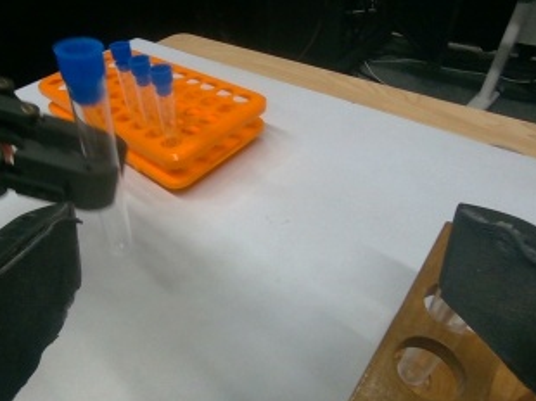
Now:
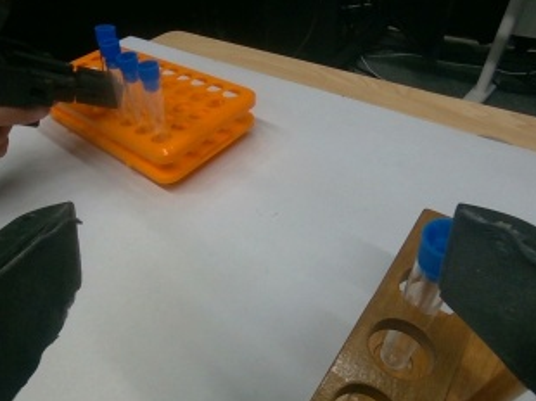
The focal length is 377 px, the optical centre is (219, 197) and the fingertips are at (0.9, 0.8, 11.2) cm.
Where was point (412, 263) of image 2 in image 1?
[436, 278]
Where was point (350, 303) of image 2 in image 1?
[364, 315]
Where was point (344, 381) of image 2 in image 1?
out of view
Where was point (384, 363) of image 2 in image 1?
[403, 380]
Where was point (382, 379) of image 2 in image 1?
out of view
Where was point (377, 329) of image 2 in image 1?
[403, 347]
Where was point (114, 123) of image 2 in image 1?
[123, 126]
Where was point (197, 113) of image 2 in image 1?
[208, 117]
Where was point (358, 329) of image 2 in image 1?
[384, 347]
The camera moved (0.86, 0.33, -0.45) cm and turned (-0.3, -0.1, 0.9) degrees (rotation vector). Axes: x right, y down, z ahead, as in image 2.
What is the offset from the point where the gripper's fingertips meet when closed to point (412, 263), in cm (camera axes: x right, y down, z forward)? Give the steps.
Match in image 1: (436, 278)
Lens distortion: small
With the camera's turn undone = (436, 278) rotated by (0.3, 0.1, -0.9) degrees = (438, 273)
Disparity in x = 438 - 412 = 26 px
Pixels from centre = 438 - 219 = 219 px
Depth = (focal length * move right - pixels from centre * move ahead) / disparity = (377 * 0.86 - 219 * (-0.45)) / 26 = (324.22 - (-98.55)) / 26 = 422.77 / 26 = 16.3 cm
Right of the camera = (x - centre x) * depth / focal length = (412 - 219) * 16.3 / 377 = 8.3 cm
Down from the camera = (y - centre y) * depth / focal length = (263 - 197) * 16.3 / 377 = 2.9 cm
From the fingertips = (right, down, depth) - fingertips = (8.3, 2.9, 16.3) - (0.9, 0.8, 11.2) = (7.4, 2.1, 5.1) cm
Would the fingertips close on that exact spot? no
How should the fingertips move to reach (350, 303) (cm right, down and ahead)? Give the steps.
Match in image 1: (364, 315)
Lens distortion: small
With the camera's turn undone = (364, 315) rotated by (0.3, 0.1, -0.9) degrees = (366, 311)
Disparity in x = 366 - 350 = 16 px
Pixels from centre = 366 - 219 = 147 px
Depth = (focal length * move right - pixels from centre * move ahead) / disparity = (377 * 0.86 - 147 * (-0.45)) / 16 = (324.22 - (-66.15)) / 16 = 390.37 / 16 = 24.4 cm
Right of the camera = (x - centre x) * depth / focal length = (350 - 219) * 24.4 / 377 = 8.5 cm
Down from the camera = (y - centre y) * depth / focal length = (303 - 197) * 24.4 / 377 = 6.9 cm
From the fingertips = (right, down, depth) - fingertips = (8.5, 6.9, 24.4) - (0.9, 0.8, 11.2) = (7.6, 6.1, 13.2) cm
Would the fingertips close on that exact spot? no
